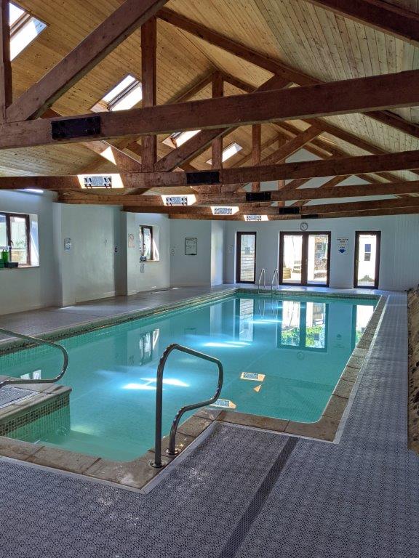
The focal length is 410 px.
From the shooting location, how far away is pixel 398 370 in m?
4.80

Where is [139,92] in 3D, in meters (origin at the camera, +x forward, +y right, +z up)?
(7.54, -1.28, 3.41)

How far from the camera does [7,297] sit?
8.30 metres

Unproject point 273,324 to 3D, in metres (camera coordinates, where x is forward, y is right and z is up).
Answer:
(9.26, 1.43, -1.02)

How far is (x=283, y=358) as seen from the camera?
21.7ft

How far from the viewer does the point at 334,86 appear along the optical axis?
2.80m

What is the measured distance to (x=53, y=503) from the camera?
214 centimetres

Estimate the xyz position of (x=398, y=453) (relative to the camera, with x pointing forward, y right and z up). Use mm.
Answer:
(2779, 1275, -1172)

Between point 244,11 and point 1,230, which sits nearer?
point 244,11

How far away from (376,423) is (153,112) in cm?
308

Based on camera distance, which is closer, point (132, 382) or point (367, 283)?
point (132, 382)

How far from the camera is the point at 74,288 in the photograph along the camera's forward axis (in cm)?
997

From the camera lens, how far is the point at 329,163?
5469mm

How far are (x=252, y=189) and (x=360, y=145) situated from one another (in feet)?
12.0

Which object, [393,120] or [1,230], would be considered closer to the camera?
[393,120]

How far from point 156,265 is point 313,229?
5661mm

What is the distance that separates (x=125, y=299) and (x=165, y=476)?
8.61 m

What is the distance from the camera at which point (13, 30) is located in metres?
5.58

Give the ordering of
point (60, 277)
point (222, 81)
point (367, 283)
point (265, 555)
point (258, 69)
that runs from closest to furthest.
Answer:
point (265, 555), point (258, 69), point (222, 81), point (60, 277), point (367, 283)

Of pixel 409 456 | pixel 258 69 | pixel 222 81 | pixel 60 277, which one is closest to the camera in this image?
pixel 409 456

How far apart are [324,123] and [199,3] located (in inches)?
129

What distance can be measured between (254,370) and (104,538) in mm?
4175

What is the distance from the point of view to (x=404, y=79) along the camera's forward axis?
2.63 meters
